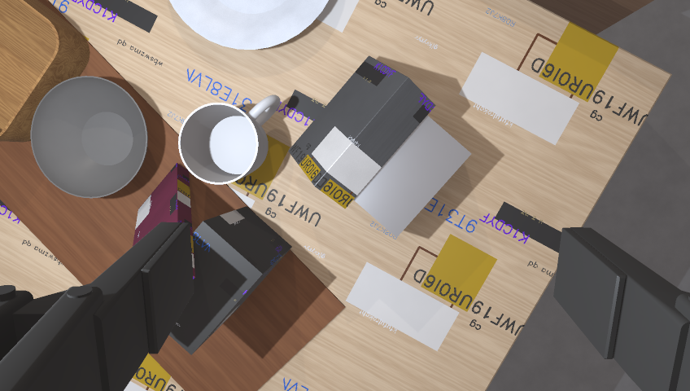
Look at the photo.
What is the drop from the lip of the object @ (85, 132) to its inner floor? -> 3.9 cm
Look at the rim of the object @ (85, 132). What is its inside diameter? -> 12.5 cm
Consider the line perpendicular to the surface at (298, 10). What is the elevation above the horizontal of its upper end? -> 64°
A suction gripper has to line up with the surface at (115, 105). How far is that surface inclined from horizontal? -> 41°
